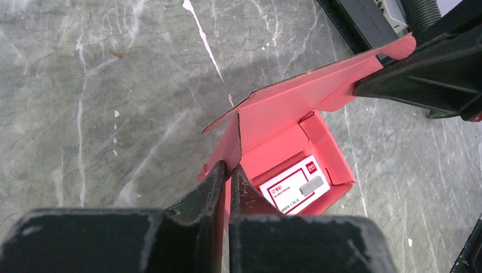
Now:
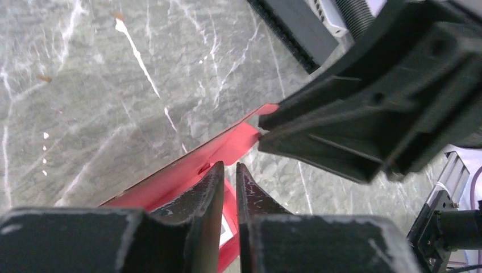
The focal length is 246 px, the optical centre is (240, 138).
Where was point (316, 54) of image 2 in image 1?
hidden
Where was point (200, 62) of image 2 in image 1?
[263, 48]
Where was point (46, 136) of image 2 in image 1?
[117, 114]
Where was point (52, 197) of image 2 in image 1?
[122, 178]
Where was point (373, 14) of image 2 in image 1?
[441, 11]
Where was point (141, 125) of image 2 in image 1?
[206, 111]
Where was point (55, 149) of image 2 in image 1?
[125, 129]
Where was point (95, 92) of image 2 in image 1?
[162, 72]
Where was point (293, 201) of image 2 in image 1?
[349, 204]
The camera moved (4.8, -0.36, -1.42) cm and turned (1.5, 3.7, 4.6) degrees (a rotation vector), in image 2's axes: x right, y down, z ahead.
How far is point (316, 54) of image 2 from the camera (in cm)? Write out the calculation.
Match in image 1: hidden, so can't triangulate
Estimated depth ~ 39.1 cm
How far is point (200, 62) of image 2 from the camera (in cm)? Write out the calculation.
Match in image 1: (263, 48)
Lens distortion: small
Without the rotation = (263, 48) rotated by (-1.5, -3.7, -4.6) degrees = (240, 55)
Disparity in x = 240 - 200 = 40 px
Pixels from centre = 240 - 240 = 0 px
Depth = (focal length * move right - pixels from centre * move ahead) / disparity = (246 * 4.8 - 0 * (-1.42)) / 40 = (1180.8 - 0) / 40 = 1180.8 / 40 = 29.5 cm
